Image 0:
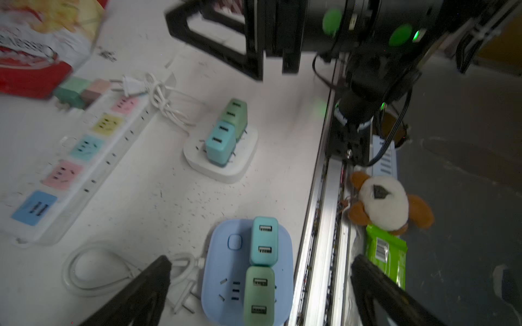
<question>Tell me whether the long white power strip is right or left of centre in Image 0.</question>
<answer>left</answer>
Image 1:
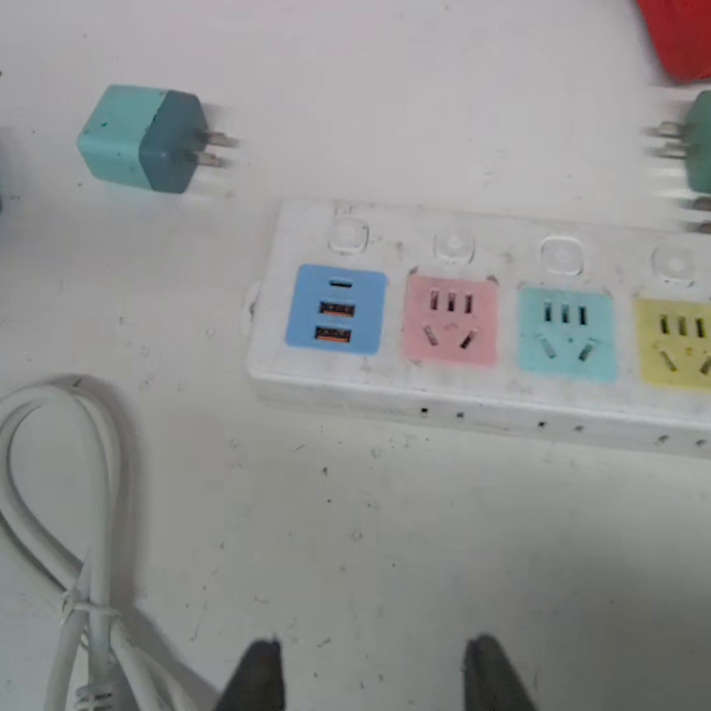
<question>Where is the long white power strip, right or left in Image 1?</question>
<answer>right</answer>
